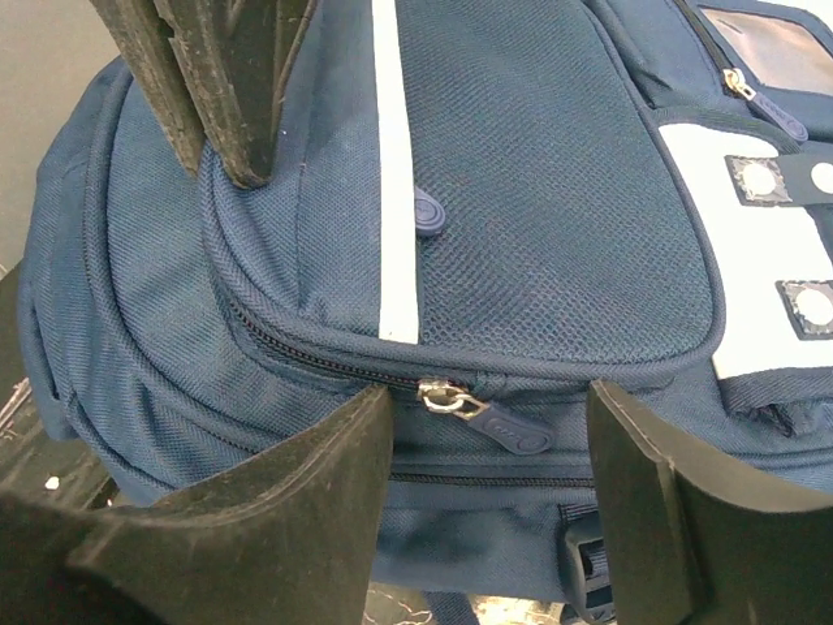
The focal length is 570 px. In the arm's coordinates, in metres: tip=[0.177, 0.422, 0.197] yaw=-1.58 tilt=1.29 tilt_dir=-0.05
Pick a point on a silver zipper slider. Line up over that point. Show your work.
Silver zipper slider: at (522, 435)
Going straight down, the gripper lands at: (468, 385)
Offset right in the image ≈ 0.015 m
Offset up in the image ≈ -0.012 m
Image right, in the arm's axes = (cos(yaw), sin(yaw)) = (cos(-1.58), sin(-1.58)) = (-0.009, -1.000)
Image up, in the arm's axes = (-sin(yaw), cos(yaw)) = (1.000, -0.009)
Move = offset right · image right + offset up · image up = 0.015 · (-0.009, -1.000) + (-0.012) · (1.000, -0.009) = (-0.012, -0.015) m
Target = tip + move = (0.177, 0.422) + (-0.012, -0.015) = (0.165, 0.407) m
Length of the move = √((-0.012)² + (-0.015)²) = 0.019 m
Lined up before the move (within 0.02 m)? 0.019 < 0.02, so yes
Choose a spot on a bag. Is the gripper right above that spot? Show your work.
Bag: at (690, 240)
Going straight down, the gripper lands at: (468, 385)
Offset right in the image ≈ 0.074 m
Offset up in the image ≈ 0.054 m
Image right, in the arm's axes = (cos(yaw), sin(yaw)) = (cos(-1.58), sin(-1.58)) = (-0.009, -1.000)
Image up, in the arm's axes = (-sin(yaw), cos(yaw)) = (1.000, -0.009)
Move = offset right · image right + offset up · image up = 0.074 · (-0.009, -1.000) + 0.054 · (1.000, -0.009) = (0.053, -0.074) m
Target = tip + move = (0.177, 0.422) + (0.053, -0.074) = (0.230, 0.348) m
Length of the move = √(0.053² + (-0.074)²) = 0.091 m
Lined up (within 0.02 m)? 0.091 ≥ 0.02, so no
